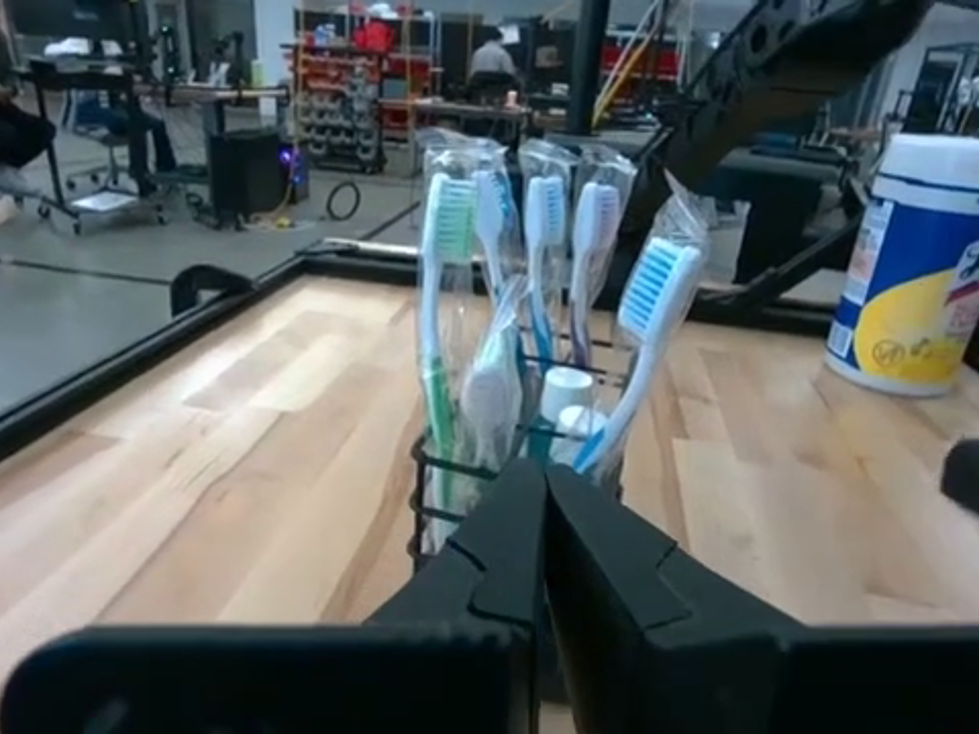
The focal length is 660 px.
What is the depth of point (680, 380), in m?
0.573
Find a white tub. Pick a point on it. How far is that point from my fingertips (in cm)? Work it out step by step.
Where the fingertips would meet: at (542, 488), depth ~ 11.0 cm
White tub: at (935, 257), depth ~ 52.8 cm
Forward = object depth - fingertip depth = 52.8 - 11.0 = 41.8 cm
Right of the fingertips ~ 35.6 cm
Down from the fingertips ~ -11.2 cm
Distance = sqrt(forward**2 + right**2 + down**2) = sqrt(41.8**2 + 35.6**2 + (-11.2)**2) = 56.0 cm
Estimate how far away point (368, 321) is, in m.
0.637
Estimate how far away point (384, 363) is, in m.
0.553
